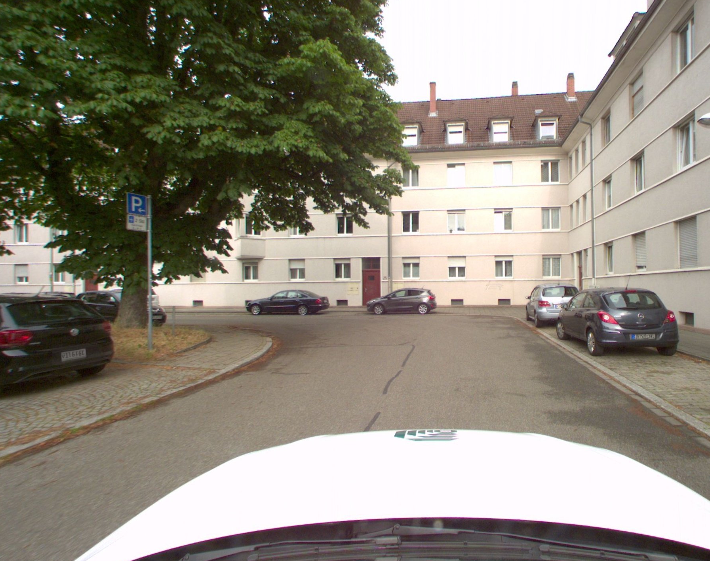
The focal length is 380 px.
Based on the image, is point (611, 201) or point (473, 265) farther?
point (473, 265)

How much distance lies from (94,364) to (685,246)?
586 inches

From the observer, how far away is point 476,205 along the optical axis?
2402cm

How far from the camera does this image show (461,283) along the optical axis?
24.3 meters

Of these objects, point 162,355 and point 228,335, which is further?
point 228,335

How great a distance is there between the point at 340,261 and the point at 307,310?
5.20 metres

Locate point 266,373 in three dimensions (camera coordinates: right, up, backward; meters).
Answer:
(-1.59, -1.73, -7.59)

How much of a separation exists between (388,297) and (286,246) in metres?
9.50

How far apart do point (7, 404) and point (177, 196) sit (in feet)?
24.0

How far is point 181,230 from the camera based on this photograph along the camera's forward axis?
11.9 meters

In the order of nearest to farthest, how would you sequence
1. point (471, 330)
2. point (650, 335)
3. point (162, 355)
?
point (650, 335)
point (162, 355)
point (471, 330)

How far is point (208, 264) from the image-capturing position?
12.2m

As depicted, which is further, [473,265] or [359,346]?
[473,265]

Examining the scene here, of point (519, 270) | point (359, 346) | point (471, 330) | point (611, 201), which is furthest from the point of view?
point (519, 270)

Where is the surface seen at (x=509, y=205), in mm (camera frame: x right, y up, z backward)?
(10009, 4755, -23438)

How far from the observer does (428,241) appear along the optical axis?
24.9 metres

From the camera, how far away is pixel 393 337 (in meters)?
11.3

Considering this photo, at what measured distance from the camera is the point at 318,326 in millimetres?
15857

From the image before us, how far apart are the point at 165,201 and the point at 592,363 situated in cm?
1138

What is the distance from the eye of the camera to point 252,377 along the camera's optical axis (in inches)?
288

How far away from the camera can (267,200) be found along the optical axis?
1598 centimetres

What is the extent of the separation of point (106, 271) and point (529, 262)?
21182mm

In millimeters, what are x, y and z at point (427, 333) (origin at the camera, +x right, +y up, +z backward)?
(2320, -1650, -11912)
